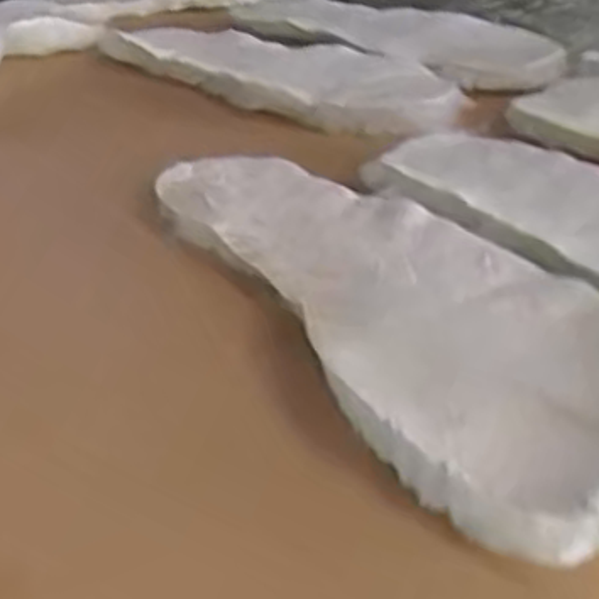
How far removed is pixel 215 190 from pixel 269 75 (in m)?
0.159

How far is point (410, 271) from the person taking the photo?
370mm

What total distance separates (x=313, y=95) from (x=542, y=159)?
0.492 ft

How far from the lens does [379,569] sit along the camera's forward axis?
0.268m

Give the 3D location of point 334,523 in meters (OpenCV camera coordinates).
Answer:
(0.009, 0.061, 0.285)

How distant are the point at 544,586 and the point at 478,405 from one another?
2.20 inches

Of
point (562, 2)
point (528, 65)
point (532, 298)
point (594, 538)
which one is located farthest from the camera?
point (562, 2)

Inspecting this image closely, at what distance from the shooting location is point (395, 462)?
0.291 meters

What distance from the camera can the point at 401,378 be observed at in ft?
1.003

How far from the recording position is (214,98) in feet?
2.033

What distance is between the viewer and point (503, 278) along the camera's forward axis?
0.368 m

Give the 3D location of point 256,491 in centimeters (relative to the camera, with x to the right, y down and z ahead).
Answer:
(-1.3, 5.6, 30.3)

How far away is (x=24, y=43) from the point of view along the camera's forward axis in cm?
69.4

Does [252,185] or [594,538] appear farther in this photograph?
[252,185]

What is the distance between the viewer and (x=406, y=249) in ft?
1.262

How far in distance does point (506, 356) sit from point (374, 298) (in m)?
0.054

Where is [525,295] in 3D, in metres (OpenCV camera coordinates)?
(0.077, -0.002, 0.355)

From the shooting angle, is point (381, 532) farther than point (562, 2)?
No

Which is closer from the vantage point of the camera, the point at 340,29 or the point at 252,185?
the point at 252,185

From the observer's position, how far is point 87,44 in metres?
0.694

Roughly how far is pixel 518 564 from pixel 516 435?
3.4cm

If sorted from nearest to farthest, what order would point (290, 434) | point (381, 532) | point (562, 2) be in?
1. point (381, 532)
2. point (290, 434)
3. point (562, 2)

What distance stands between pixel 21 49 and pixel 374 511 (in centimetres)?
52.0
